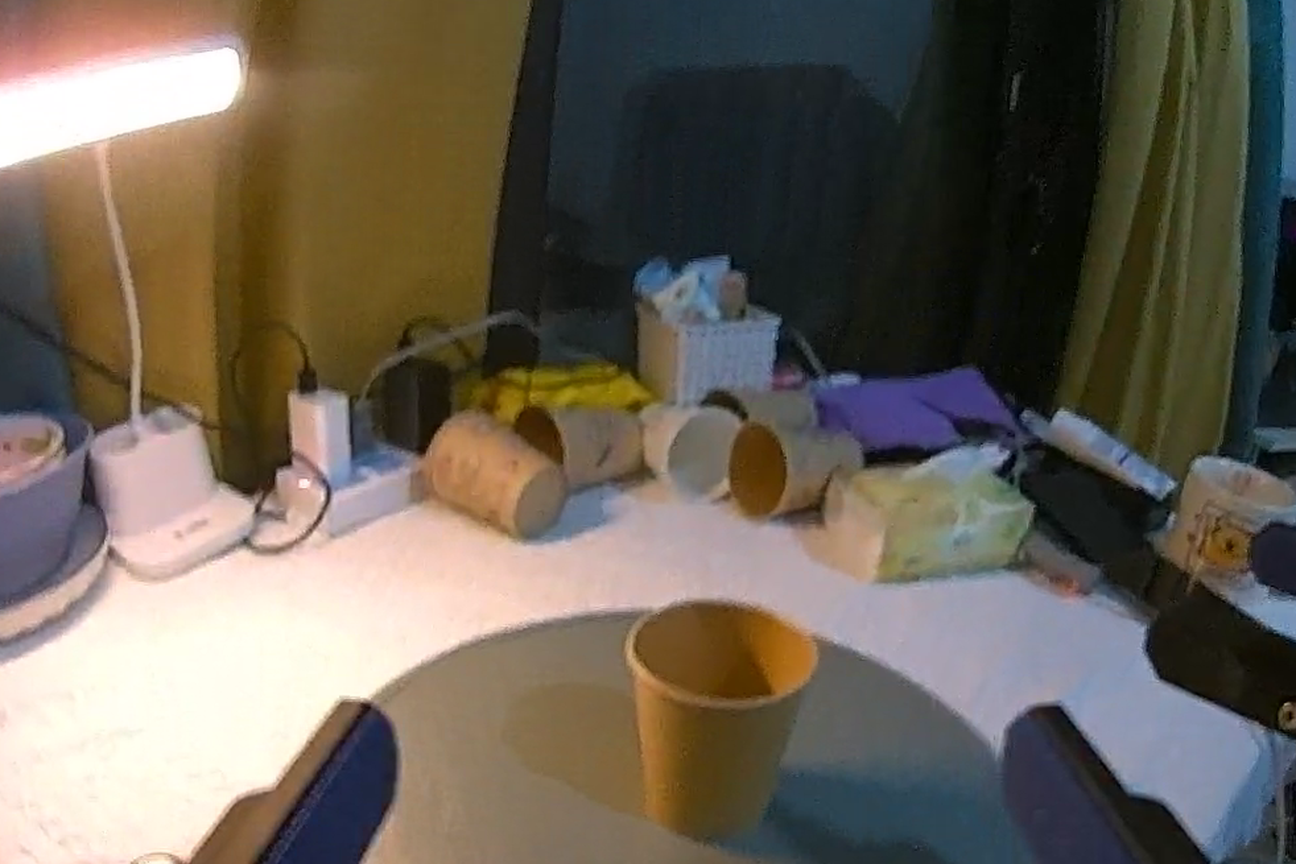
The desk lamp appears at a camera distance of 46 centimeters.
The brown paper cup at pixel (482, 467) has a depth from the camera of 52 centimeters.
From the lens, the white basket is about 65 centimeters away.
